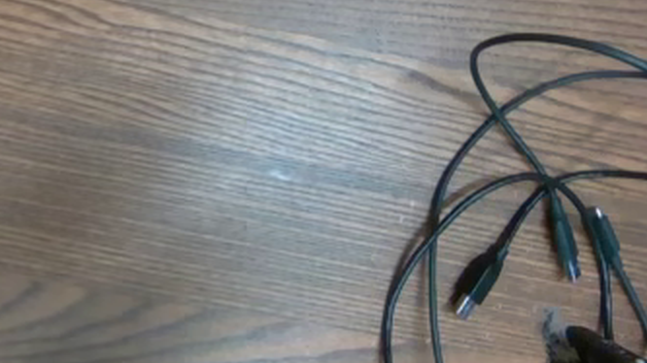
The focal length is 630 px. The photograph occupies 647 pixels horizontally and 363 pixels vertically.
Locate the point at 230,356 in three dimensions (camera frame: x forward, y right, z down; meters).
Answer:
(0.361, -0.054, 0.098)

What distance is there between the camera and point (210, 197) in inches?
14.04

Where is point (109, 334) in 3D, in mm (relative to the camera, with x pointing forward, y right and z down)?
(346, -119, 85)

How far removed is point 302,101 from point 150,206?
10.6 centimetres

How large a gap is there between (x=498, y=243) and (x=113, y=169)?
0.23m

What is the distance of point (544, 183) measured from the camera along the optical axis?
0.40 meters

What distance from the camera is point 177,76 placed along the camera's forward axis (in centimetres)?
35.1

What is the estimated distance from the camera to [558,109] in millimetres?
404

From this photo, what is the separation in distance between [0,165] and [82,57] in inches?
2.96

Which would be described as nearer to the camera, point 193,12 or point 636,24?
point 193,12

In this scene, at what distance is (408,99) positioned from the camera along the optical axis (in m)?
0.38

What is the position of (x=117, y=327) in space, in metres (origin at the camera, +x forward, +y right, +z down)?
(0.347, -0.115, 0.081)

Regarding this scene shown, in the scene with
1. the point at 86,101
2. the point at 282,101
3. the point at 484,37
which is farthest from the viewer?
the point at 484,37

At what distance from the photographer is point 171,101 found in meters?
0.35

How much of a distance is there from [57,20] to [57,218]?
0.11 meters

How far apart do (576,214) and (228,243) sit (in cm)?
21.4

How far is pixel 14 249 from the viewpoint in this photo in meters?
0.33

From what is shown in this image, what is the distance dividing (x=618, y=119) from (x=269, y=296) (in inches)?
9.56

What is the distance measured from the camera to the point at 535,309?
1.318 feet

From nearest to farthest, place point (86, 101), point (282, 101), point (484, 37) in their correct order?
1. point (86, 101)
2. point (282, 101)
3. point (484, 37)

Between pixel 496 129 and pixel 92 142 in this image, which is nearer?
pixel 92 142

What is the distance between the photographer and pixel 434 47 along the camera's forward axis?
0.39 metres

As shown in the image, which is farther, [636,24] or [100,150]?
[636,24]
